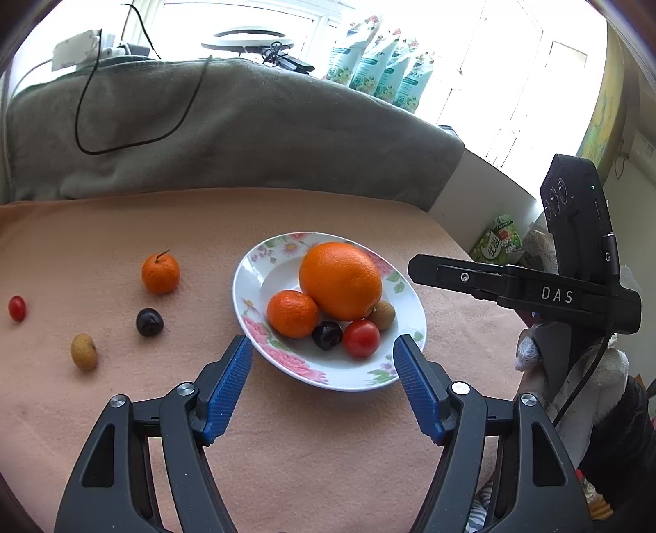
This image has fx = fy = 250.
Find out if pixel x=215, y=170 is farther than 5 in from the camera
yes

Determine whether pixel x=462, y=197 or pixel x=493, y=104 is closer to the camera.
pixel x=462, y=197

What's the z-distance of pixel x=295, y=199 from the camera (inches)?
14.4 in

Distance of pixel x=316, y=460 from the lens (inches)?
5.3 in

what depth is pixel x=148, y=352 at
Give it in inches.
6.1 in

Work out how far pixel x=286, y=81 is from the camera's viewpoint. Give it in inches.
9.7 in

